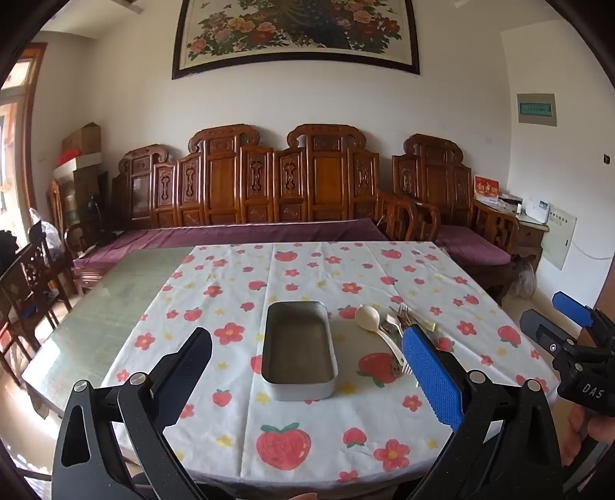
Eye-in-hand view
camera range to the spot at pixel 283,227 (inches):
55.1
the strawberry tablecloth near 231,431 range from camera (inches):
11.1
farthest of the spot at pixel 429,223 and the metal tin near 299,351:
spot at pixel 429,223
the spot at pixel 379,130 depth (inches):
54.8
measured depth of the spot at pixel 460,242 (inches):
45.6
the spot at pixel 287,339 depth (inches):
18.5
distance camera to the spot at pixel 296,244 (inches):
35.7
